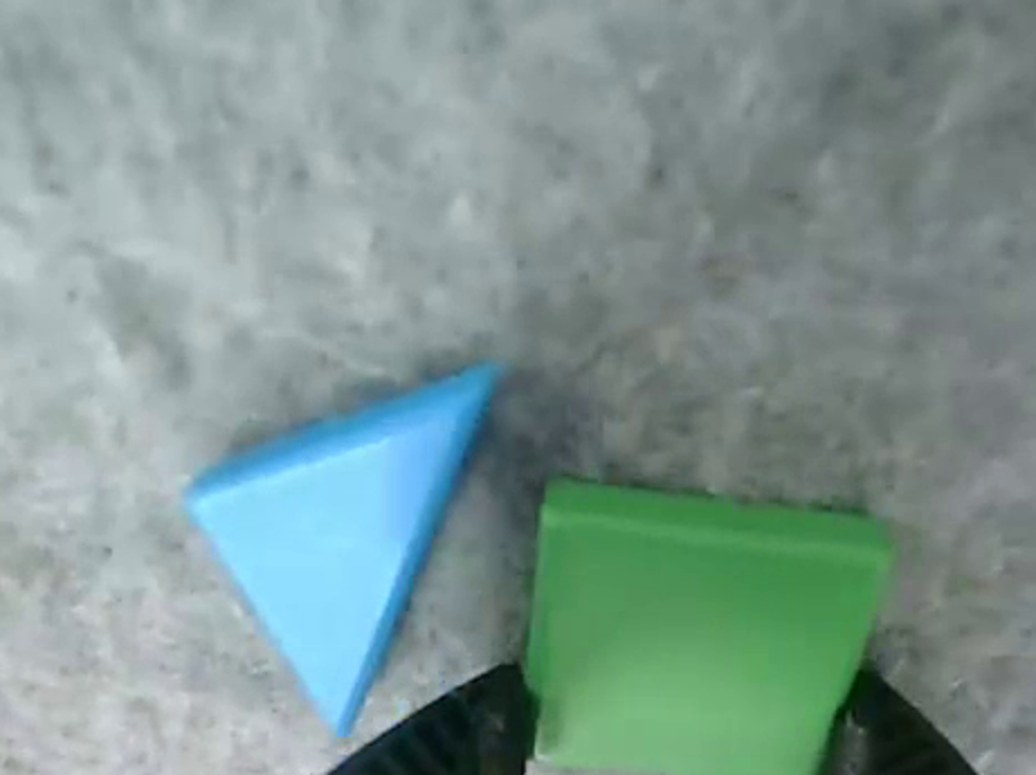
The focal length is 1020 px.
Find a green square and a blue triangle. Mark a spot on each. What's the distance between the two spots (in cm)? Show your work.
Green square: pixel (706, 614), depth ≈ 10.3 cm
Blue triangle: pixel (338, 526), depth ≈ 10.2 cm
Difference in the image plane ≈ 3.8 cm
Depth difference = 10.3 − 10.2 = 0.1 cm
Total distance = √(difference in the image plane² + depth difference²) = √(3.8² + 0.1²) = 3.8 cm
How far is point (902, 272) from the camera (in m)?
0.09
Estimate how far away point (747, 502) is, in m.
0.10
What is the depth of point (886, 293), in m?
0.09
